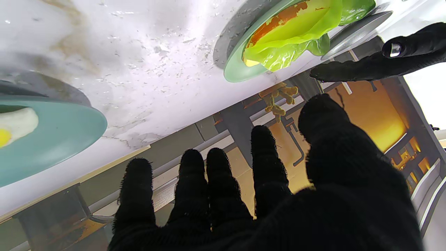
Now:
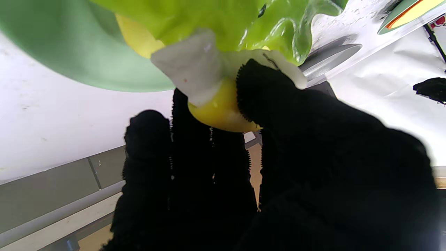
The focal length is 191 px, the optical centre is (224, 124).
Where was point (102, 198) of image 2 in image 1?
[206, 147]
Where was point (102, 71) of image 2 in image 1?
[234, 76]
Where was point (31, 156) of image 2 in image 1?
[179, 121]
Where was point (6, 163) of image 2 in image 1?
[170, 125]
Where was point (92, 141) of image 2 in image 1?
[203, 111]
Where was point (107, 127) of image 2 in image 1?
[213, 101]
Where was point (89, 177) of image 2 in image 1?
[197, 134]
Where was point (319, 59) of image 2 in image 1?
[353, 31]
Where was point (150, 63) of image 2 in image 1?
[248, 68]
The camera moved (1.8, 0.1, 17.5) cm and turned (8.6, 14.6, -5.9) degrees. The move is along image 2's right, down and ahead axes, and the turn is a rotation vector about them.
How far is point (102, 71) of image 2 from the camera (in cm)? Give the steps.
Same point in image 1: (234, 76)
Lens distortion: small
With the camera's turn undone = (234, 76) rotated by (-8.6, -14.6, 5.9) degrees = (189, 104)
Parallax in x = 189 - 102 = 87 px
Pixels from centre = 189 - 224 = -35 px
Depth = (focal length × move right - pixels from centre × move ahead) / parallax = (191 × 1.8 - (-35) × 17.5) / 87 = (343.8 - (-612.5)) / 87 = 956.3 / 87 = 11.0 cm
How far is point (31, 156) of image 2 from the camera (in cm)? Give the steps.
Same point in image 1: (179, 121)
Lens distortion: small
With the camera's turn undone = (179, 121) rotated by (-8.6, -14.6, 5.9) degrees = (122, 143)
Parallax in x = 122 - 31 = 91 px
Pixels from centre = 122 - 224 = -102 px
Depth = (focal length × move right - pixels from centre × move ahead) / parallax = (191 × 1.8 - (-102) × 17.5) / 91 = (343.8 - (-1785)) / 91 = 2128.8 / 91 = 23.4 cm
